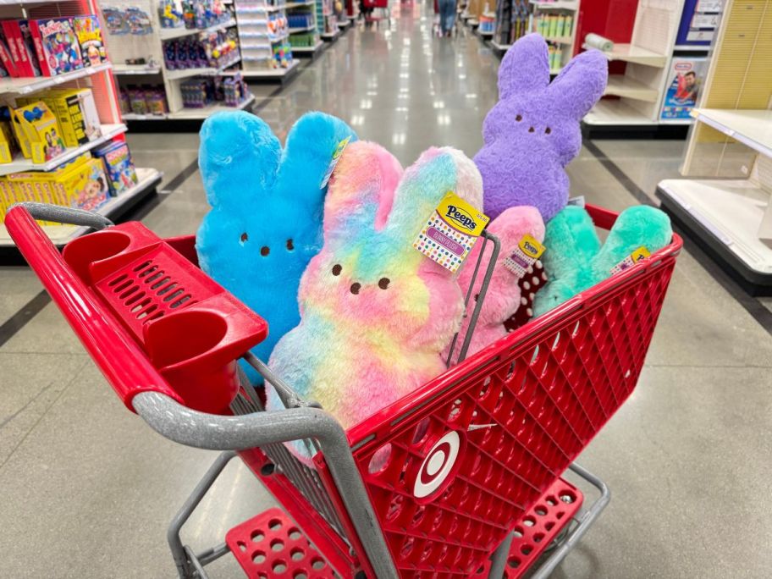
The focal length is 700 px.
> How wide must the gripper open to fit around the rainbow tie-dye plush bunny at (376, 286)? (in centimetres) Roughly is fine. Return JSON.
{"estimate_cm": 21}
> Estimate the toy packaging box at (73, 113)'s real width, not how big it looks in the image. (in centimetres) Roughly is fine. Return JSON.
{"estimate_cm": 17}
